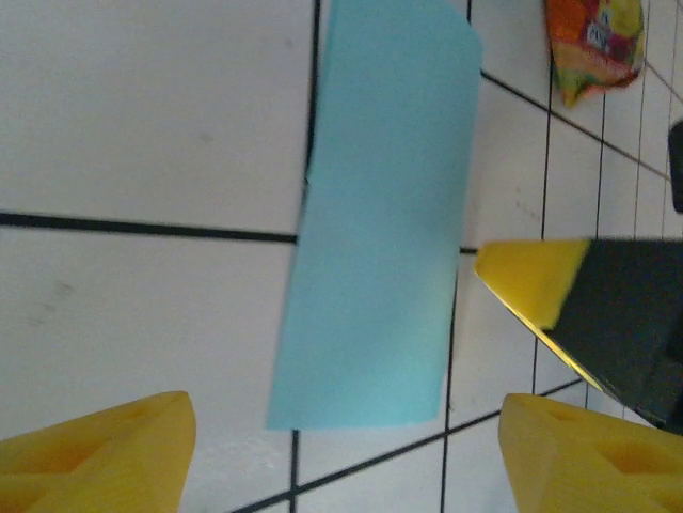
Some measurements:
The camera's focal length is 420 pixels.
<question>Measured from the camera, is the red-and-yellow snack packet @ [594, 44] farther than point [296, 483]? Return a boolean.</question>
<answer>True</answer>
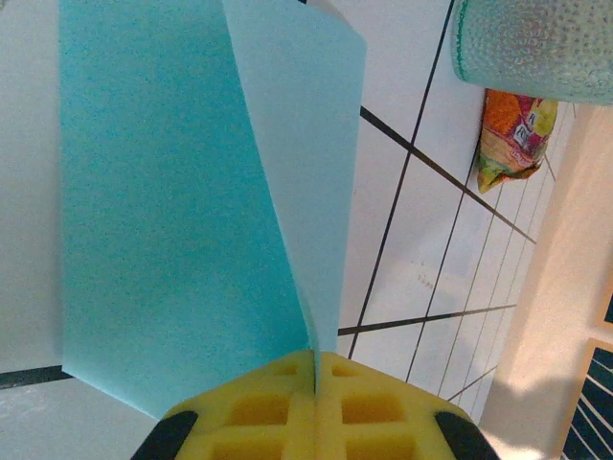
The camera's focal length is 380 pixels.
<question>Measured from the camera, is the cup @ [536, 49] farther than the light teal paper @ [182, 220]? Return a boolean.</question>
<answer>True</answer>
